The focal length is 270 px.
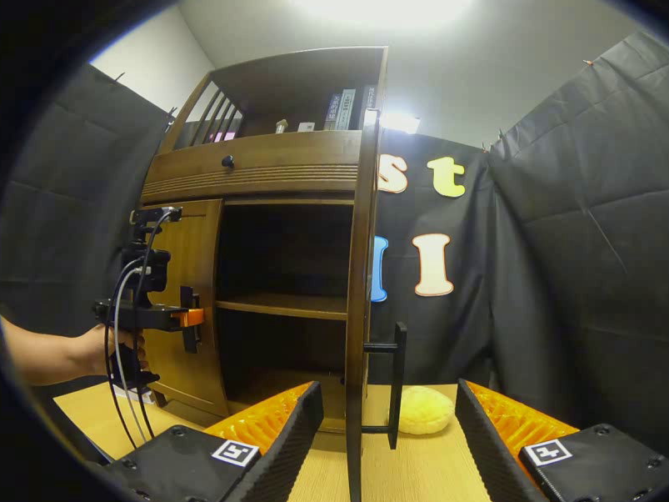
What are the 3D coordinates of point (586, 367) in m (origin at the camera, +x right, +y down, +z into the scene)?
(0.712, 0.378, 0.442)

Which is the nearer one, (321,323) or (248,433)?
(248,433)

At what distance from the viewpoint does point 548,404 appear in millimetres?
526

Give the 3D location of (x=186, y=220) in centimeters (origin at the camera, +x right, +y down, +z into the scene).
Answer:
(-32.2, -7.9, 51.1)

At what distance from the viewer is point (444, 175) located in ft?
3.89

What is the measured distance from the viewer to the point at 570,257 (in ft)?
1.89

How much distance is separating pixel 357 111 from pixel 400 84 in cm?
172.0

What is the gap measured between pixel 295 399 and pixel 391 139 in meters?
1.40

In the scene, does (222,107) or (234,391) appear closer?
(234,391)

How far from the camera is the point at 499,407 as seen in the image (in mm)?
88

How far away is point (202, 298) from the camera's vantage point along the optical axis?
1.589 ft

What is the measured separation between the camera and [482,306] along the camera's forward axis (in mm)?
974

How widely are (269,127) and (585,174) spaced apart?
3.580 feet

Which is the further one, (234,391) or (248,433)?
(234,391)

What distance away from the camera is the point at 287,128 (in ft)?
2.74

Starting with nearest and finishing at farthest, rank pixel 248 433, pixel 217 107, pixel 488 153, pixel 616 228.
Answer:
pixel 248 433, pixel 616 228, pixel 217 107, pixel 488 153

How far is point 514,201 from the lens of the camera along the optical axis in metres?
0.91

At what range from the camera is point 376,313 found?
3.442ft

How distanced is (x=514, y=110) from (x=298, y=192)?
216.8 centimetres

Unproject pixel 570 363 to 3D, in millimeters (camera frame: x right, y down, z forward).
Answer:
(716, 392, 516)

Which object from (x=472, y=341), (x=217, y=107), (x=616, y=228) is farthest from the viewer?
(x=472, y=341)

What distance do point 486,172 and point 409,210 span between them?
517 mm

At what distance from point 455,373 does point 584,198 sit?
3.156ft
